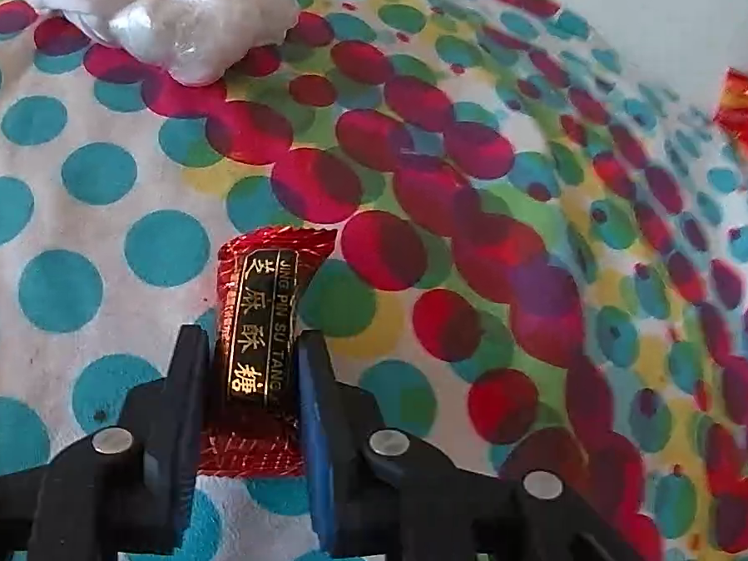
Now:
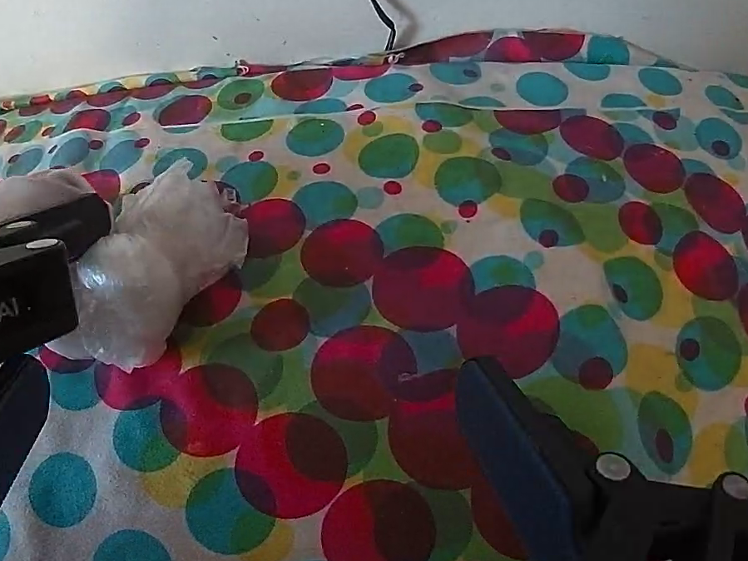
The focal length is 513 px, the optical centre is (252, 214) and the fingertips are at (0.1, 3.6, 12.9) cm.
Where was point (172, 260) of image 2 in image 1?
[259, 7]
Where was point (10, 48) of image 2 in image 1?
out of view
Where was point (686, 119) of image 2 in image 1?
[618, 91]
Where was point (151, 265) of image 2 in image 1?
[246, 2]
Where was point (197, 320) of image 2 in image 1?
[243, 70]
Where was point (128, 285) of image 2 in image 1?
[228, 7]
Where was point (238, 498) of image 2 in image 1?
[273, 200]
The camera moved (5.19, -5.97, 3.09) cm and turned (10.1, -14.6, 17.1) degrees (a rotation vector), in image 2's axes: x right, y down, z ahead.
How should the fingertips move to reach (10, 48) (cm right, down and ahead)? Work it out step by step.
In image 1: out of view, so can't triangulate
Depth by eye ≈ 29.0 cm
Right of the camera ≈ -15.5 cm
Down from the camera ≈ -10.6 cm
From the fingertips = (right, down, depth) - fingertips = (-15.5, -10.6, 29.0) - (0.1, 3.6, 12.9) = (-15.6, -14.2, 16.1) cm
Would the fingertips close on that exact spot? no
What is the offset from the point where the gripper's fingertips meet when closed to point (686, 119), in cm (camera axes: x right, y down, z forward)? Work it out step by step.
In image 1: (618, 91)
Lens distortion: too large to triangulate
Depth by eye ≈ 16.1 cm
Right of the camera ≈ 18.9 cm
Down from the camera ≈ -4.1 cm
From the fingertips = (right, down, depth) - fingertips = (18.9, -4.1, 16.1) - (0.1, 3.6, 12.9) = (18.8, -7.7, 3.2) cm
Would the fingertips close on that exact spot? no
